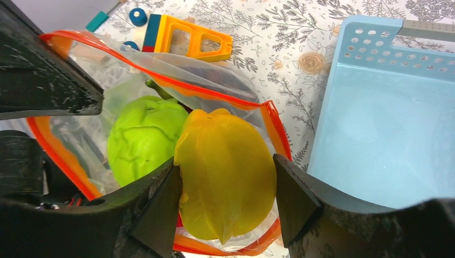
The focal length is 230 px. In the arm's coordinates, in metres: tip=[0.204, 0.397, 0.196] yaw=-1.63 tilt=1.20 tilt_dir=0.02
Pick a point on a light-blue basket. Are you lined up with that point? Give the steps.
Light-blue basket: pixel (383, 153)
Going straight down, the gripper lands at: (228, 160)
Gap right in the image: about 0.171 m
Gap up in the image: about 0.039 m
Image right, in the arm's axes = (cos(yaw), sin(yaw)) = (cos(-1.63), sin(-1.63)) = (-0.059, -0.998)
Image up, in the arm's axes = (-sin(yaw), cos(yaw)) = (0.998, -0.059)
Move = gap right * image right + gap up * image up = 0.171 * (-0.059, -0.998) + 0.039 * (0.998, -0.059) = (0.029, -0.173) m
New position = tip + move = (0.204, 0.397) + (0.029, -0.173) = (0.233, 0.224) m
Length of the move = sqrt(0.029^2 + (-0.173)^2) = 0.175 m
Lined up (within 0.02 m)? 0.175 >= 0.02, so no
